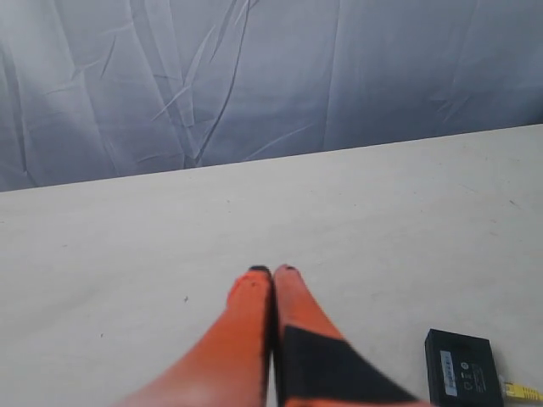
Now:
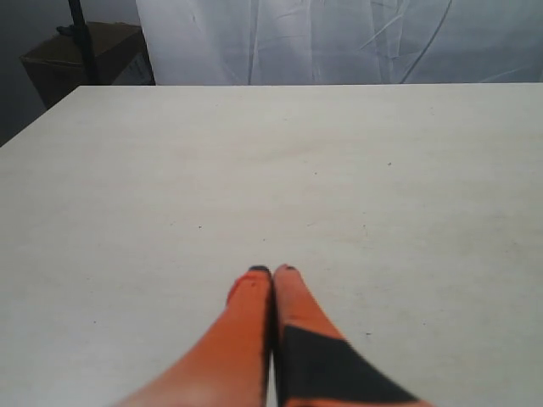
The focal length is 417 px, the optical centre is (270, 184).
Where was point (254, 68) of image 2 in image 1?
[28, 150]
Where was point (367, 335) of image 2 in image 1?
out of view
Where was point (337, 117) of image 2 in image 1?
[125, 230]
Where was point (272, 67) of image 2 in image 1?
[52, 147]
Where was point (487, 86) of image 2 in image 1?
[276, 164]
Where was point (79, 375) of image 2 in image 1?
out of view
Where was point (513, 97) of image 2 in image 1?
[298, 176]
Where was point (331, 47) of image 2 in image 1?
[119, 120]
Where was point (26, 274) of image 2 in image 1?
out of view
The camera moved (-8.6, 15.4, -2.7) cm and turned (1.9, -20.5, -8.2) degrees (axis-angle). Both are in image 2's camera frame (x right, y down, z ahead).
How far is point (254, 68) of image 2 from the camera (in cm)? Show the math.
In image 1: (28, 150)
Lens distortion: small
Corrected for the turn = (28, 150) rotated by (-1.9, 20.5, 8.2) degrees = (204, 147)
Parallax in y = 147 − 68 = 79 px
Pixels from centre = 147 − 184 = -37 px
Depth = (focal length × move down − pixels from centre × move ahead) ÷ parallax = (417 × 15.4 − (-37) × (-2.7)) ÷ 79 = (6421.8 − 99.9) ÷ 79 = 6321.9 ÷ 79 = 80.0 cm
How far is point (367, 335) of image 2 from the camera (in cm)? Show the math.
In image 1: out of view, so can't triangulate
Estimated depth ≈ 29.3 cm
